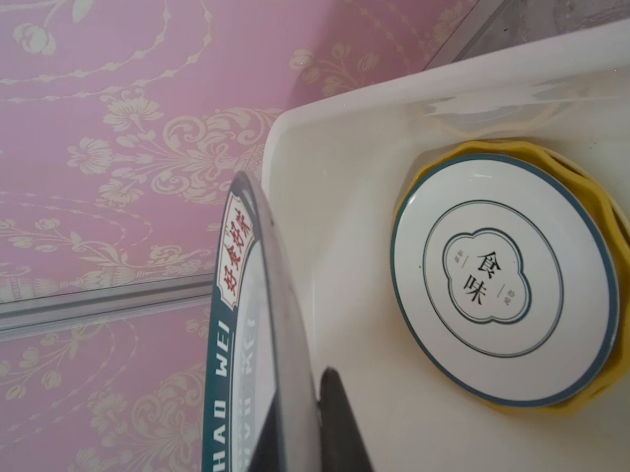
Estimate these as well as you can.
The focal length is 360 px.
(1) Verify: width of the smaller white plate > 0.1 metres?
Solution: Yes
